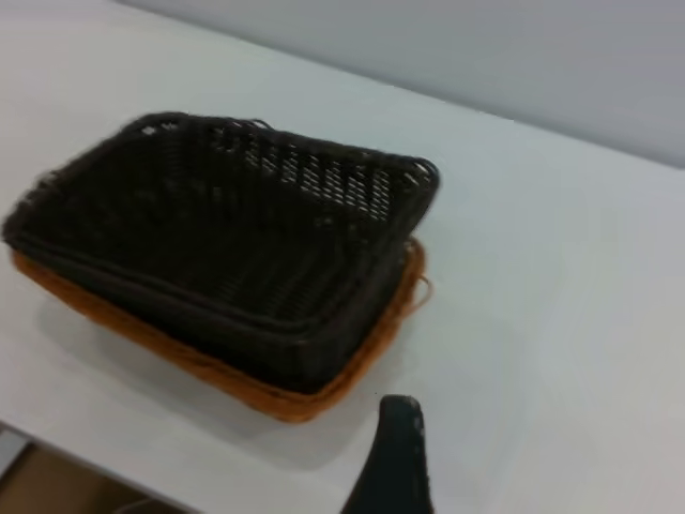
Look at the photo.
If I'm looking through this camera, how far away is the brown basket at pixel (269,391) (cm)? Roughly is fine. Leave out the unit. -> 44
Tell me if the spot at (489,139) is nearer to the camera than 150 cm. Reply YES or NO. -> YES
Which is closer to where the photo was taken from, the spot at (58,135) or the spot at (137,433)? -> spot at (137,433)
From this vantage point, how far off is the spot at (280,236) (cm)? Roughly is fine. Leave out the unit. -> 61
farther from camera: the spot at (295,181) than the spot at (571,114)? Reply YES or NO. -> NO
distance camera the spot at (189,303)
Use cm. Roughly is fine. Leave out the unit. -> 41
